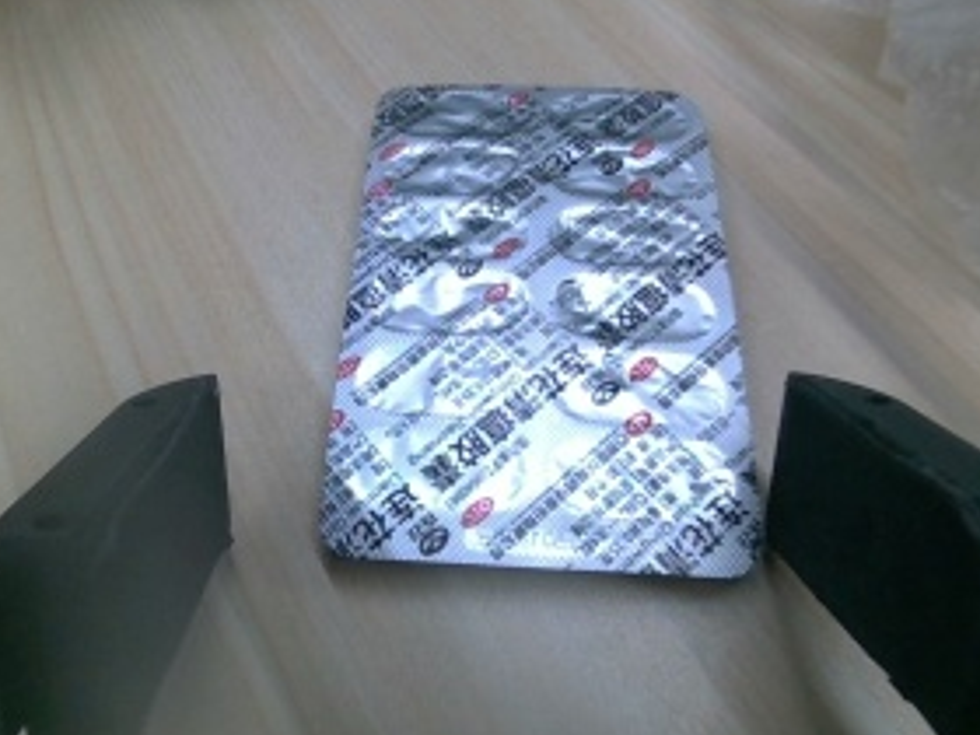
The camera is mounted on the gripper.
teleop here, will the silver foil blister pack at pixel (540,446) fit between the pads at 0.02 metres open? Write 1 for yes and 0 for no.
0

What is the depth value of the silver foil blister pack at pixel (540,446)? No need to be exact. Tell me briefly.
0.11 metres, roughly.

